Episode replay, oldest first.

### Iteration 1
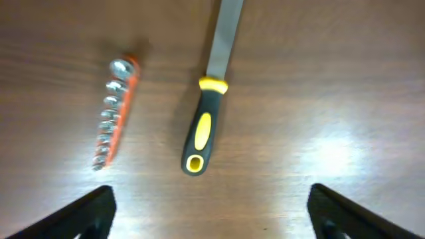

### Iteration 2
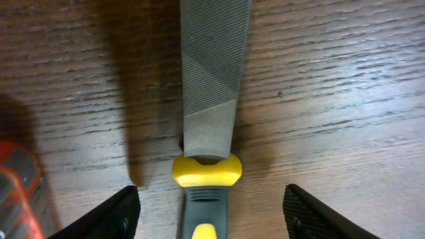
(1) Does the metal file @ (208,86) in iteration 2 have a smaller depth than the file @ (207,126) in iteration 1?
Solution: yep
